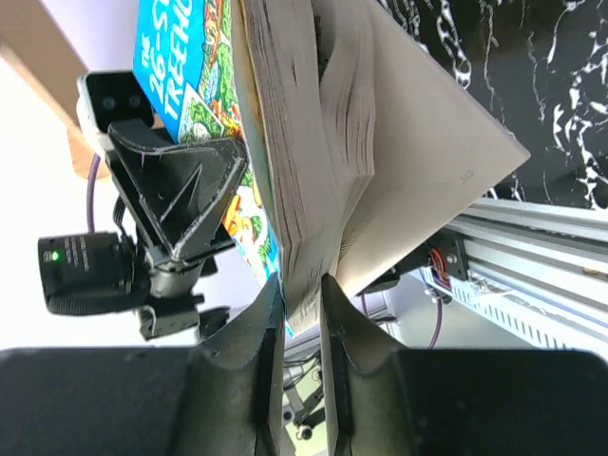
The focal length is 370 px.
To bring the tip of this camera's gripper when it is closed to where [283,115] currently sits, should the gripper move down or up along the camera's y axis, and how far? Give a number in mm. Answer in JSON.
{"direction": "up", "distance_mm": 62}

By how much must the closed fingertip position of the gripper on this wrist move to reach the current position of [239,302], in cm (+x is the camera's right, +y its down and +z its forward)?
(-15.6, 14.5, 71.6)

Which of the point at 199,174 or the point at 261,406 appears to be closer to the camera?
the point at 261,406

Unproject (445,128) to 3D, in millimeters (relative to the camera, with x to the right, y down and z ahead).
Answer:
(57, -43, 153)

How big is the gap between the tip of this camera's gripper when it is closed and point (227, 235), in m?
0.09

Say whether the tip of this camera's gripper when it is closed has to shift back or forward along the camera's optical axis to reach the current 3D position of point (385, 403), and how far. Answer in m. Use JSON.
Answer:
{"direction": "back", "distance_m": 0.106}

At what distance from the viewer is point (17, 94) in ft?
2.23

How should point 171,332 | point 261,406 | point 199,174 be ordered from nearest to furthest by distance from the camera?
point 261,406 → point 199,174 → point 171,332

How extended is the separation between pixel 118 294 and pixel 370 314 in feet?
2.36

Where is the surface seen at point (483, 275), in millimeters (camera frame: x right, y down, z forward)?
(218, 55, 461)

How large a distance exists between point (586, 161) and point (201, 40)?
28.3cm

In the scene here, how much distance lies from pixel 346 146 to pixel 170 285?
0.21 metres

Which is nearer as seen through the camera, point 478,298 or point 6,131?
point 478,298

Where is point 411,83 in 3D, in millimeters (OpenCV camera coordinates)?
(44, -63, 156)

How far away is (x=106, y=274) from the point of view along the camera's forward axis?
26.9cm

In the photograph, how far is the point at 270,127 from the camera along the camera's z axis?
0.14m

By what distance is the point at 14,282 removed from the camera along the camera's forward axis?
742 mm

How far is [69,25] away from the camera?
0.68m

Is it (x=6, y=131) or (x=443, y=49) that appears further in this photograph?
(x=6, y=131)

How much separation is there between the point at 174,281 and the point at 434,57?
0.35 meters

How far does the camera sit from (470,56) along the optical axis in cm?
35.3

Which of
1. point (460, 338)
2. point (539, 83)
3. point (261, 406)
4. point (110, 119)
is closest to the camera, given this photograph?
point (261, 406)

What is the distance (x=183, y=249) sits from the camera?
0.21m

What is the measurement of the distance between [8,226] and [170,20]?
0.75 m

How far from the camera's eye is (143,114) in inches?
10.78

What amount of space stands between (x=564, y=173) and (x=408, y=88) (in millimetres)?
220

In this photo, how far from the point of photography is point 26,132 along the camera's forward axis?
0.69 metres
